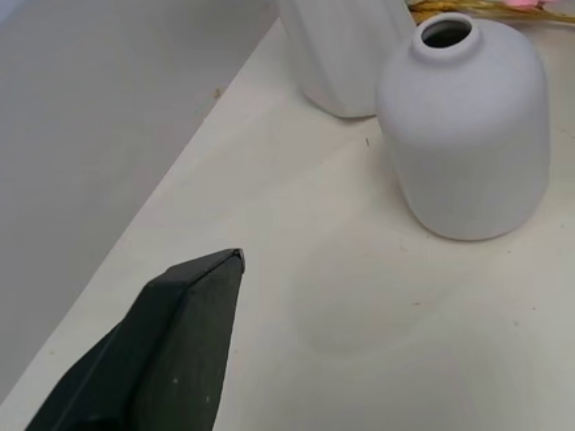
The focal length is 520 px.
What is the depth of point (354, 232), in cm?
21.4
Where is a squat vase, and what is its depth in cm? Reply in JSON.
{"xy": [466, 124], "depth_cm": 14.9}
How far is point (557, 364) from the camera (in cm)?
15.5
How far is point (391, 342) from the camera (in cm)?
18.2
